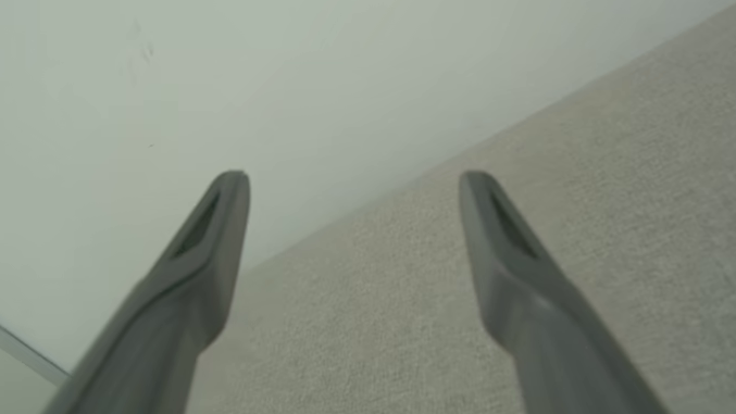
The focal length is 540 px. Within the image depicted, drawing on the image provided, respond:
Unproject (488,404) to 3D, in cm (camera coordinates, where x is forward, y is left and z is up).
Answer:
(26.0, -5.6, -9.2)

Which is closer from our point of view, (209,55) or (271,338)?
(271,338)

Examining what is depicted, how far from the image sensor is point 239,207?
99 millimetres

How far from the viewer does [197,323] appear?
3.22 inches

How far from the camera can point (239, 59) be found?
0.615 metres

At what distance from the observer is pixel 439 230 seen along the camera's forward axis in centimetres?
39.0

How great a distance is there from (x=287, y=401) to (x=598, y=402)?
0.323m

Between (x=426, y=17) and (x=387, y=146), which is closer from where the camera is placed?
(x=426, y=17)

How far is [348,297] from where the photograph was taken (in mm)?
402

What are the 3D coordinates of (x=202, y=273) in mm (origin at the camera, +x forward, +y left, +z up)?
(82, 25, -10)

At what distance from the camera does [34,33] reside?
63.3 centimetres

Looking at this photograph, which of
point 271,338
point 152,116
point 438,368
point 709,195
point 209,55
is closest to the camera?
point 709,195

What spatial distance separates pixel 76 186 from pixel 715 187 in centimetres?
79.3

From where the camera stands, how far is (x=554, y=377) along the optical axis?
70mm

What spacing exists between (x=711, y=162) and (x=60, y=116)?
74.5 cm

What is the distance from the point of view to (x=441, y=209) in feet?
1.355

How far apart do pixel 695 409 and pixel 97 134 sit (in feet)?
2.397

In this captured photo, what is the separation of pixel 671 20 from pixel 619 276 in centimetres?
39.2

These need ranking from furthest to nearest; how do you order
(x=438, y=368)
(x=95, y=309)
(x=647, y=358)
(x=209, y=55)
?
(x=95, y=309), (x=209, y=55), (x=438, y=368), (x=647, y=358)

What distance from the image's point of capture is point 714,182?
0.263 meters

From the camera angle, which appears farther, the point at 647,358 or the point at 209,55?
the point at 209,55

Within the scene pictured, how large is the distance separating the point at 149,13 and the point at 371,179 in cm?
33.8

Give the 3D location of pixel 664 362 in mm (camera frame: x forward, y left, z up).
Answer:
(220, -119, -62)
